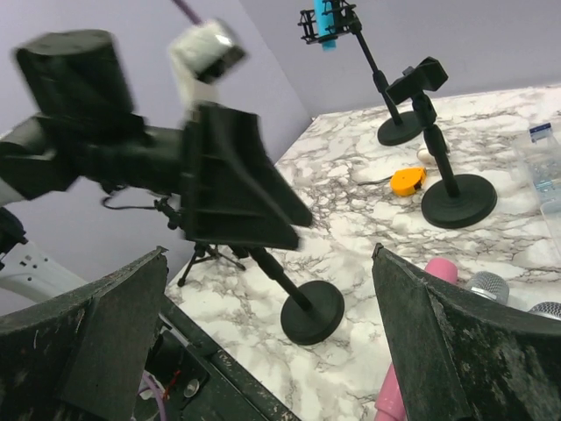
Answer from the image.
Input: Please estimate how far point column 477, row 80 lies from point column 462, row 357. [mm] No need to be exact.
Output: 802 mm
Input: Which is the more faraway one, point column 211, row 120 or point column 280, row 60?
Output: Point column 280, row 60
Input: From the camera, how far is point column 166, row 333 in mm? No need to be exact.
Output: 621 mm
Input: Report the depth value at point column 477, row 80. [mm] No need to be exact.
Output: 717 mm
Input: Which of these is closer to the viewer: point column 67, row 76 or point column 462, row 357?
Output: Point column 462, row 357
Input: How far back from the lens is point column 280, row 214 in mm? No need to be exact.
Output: 253 mm
